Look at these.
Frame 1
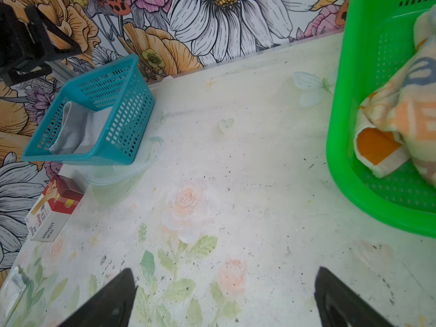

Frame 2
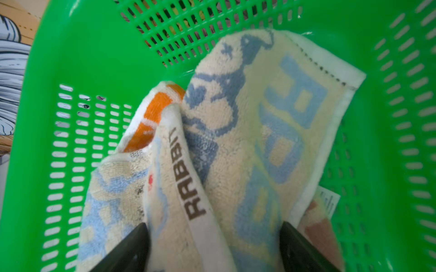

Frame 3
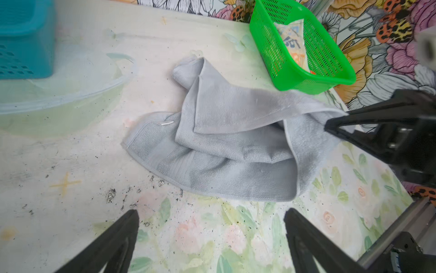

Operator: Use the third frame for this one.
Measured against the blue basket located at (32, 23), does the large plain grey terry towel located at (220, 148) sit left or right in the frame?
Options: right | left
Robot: right
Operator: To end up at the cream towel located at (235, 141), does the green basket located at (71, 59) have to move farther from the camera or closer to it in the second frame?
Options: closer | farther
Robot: closer
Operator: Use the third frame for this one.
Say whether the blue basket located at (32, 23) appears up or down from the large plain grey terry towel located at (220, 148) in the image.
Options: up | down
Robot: up
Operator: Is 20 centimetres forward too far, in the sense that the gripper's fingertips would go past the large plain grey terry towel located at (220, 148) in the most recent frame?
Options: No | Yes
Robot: Yes
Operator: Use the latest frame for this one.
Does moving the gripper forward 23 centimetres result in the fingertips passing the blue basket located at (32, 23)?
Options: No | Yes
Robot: Yes
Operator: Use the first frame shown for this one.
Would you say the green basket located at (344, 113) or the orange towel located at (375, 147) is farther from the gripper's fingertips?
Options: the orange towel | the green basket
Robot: the orange towel
